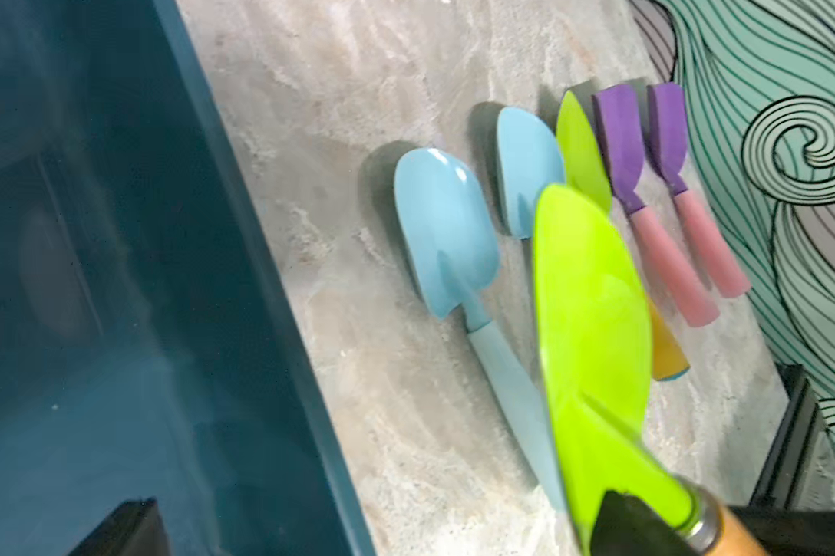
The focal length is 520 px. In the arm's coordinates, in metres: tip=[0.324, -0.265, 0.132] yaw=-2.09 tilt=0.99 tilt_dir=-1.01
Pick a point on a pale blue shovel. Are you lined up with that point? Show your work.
Pale blue shovel: pixel (440, 194)
Going straight down, the gripper lands at: (188, 475)
Gap right in the image ≈ 0.125 m
Gap up in the image ≈ 0.132 m
Image right, in the arm's axes = (cos(yaw), sin(yaw)) = (cos(-2.09), sin(-2.09)) = (-0.496, -0.868)
Image up, in the arm's axes = (-sin(yaw), cos(yaw)) = (0.868, -0.496)
Move = gap right * image right + gap up * image up = 0.125 * (-0.496, -0.868) + 0.132 * (0.868, -0.496) = (0.053, -0.174) m
Target = tip + move = (0.324, -0.265) + (0.053, -0.174) = (0.377, -0.439) m
Length of the move = sqrt(0.053^2 + (-0.174)^2) = 0.182 m
Lined up (within 0.02 m)? 0.182 >= 0.02, so no
